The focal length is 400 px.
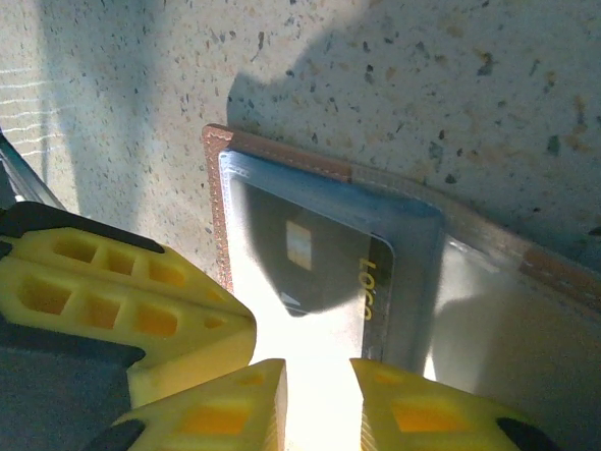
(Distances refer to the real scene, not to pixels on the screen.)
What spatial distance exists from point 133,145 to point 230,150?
9.2 cm

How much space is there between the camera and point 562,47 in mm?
57

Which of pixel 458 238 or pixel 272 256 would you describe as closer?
pixel 458 238

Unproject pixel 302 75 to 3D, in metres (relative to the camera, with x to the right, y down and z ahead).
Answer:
(0.000, -0.036, 0.097)

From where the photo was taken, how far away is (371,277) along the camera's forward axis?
81 millimetres

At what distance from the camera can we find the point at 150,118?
0.544ft

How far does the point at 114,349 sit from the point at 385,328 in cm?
5.6

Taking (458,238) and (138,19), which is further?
(138,19)

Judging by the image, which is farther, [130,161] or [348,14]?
[130,161]

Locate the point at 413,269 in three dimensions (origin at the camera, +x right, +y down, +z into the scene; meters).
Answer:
(0.022, 0.008, 0.076)

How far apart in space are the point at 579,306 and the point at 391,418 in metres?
0.034

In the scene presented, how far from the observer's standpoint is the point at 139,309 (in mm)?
95

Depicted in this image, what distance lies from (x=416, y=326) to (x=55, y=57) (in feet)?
0.816

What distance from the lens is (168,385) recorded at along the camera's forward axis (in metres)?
0.087

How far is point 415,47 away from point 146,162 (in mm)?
145

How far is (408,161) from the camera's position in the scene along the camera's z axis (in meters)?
0.083

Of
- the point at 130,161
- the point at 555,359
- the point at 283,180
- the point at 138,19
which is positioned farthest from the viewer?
the point at 130,161

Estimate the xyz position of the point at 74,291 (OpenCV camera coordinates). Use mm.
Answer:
(-51, 15, 91)

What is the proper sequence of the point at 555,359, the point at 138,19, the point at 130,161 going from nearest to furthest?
the point at 555,359 < the point at 138,19 < the point at 130,161

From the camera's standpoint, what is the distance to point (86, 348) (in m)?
0.078

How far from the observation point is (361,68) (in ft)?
0.275

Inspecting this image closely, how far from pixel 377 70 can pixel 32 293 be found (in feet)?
0.291

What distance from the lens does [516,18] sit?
6.0 centimetres
